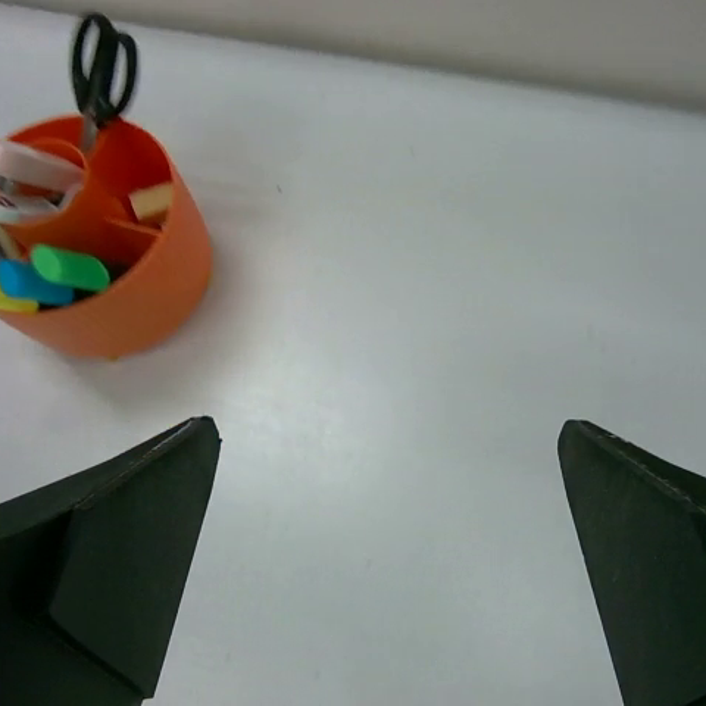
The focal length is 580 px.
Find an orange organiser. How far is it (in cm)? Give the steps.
Position in the image: (130, 316)
Edges: (92, 356), (119, 119)
Span in the image = √((119 − 92)² + (356 − 119)²) = 239 px
Actual span ≈ 15.5 cm
Distance from the camera = focal length × actual span ÷ span in the image = 580 × 15.5 ÷ 239 = 37.6 cm
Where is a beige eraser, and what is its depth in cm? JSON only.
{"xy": [149, 202], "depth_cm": 37.6}
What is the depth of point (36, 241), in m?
0.331
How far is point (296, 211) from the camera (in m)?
0.457
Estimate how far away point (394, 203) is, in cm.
45.5
